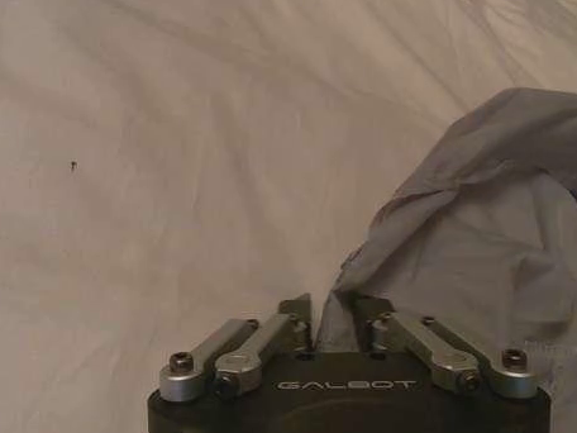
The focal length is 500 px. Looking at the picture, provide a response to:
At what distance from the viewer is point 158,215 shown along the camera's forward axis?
0.673 ft

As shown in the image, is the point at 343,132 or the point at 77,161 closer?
the point at 77,161

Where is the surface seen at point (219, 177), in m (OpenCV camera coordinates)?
(-0.032, -0.018, 0.234)

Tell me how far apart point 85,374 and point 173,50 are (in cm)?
19.4

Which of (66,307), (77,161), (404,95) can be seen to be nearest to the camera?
(66,307)

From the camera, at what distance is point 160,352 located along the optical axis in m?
0.170

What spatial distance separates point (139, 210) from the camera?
7.99 inches

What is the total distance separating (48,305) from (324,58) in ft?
0.877

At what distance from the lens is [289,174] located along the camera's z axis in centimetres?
25.9

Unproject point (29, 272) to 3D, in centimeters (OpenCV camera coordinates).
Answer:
(-8.6, 1.9, 16.8)

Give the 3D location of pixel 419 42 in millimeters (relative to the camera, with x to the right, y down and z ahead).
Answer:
(118, -157, 438)

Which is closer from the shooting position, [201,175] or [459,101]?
[201,175]

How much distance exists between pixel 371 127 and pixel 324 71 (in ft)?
0.196

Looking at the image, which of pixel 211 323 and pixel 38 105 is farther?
pixel 38 105

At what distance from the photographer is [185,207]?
21.4 centimetres

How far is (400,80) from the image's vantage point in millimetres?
387

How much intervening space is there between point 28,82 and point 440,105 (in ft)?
0.955

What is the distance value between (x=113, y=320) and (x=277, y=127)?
14.9cm

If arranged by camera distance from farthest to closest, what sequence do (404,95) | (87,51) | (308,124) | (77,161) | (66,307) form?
(404,95) → (308,124) → (87,51) → (77,161) → (66,307)

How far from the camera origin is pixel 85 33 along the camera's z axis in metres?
0.261

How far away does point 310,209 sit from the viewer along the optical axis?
0.248 meters

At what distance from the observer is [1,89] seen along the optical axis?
0.213m

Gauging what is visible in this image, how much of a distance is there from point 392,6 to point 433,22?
47 millimetres
